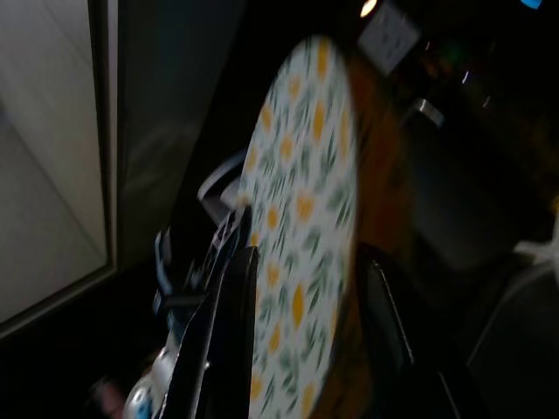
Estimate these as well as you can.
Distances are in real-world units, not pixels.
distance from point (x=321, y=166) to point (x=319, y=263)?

0.043 m

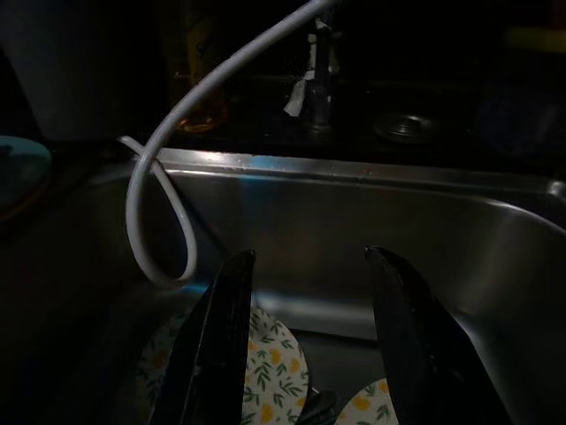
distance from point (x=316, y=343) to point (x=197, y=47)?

0.359 m

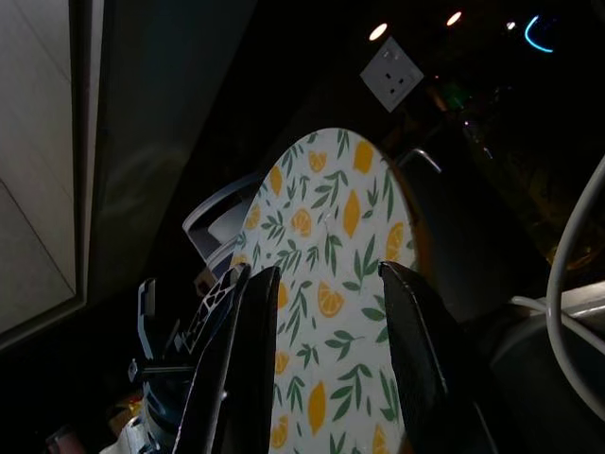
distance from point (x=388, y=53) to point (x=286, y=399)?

0.547 m

